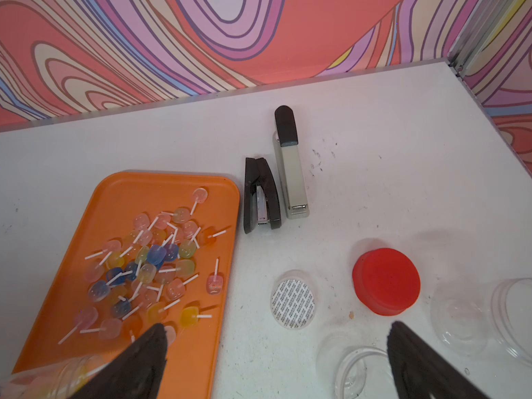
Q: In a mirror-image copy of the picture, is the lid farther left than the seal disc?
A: Yes.
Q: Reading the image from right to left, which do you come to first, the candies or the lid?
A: The lid.
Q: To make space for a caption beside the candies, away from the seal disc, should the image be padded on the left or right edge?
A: Left.
